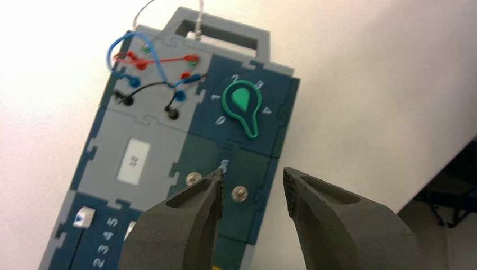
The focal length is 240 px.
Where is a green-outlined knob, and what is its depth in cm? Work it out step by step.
Position in the image: (242, 95)
Edge pixels: (223, 107), (258, 110)
Size in the image = sqrt((258 - 223)^2 + (110 - 107)^2) = 35 px
Actual size: about 3.9 cm
Depth = focal length * actual size / size in the image = 240 * 3.9 / 35 = 26.7 cm
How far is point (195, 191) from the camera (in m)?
0.10
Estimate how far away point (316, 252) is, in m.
0.10
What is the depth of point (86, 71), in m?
0.38
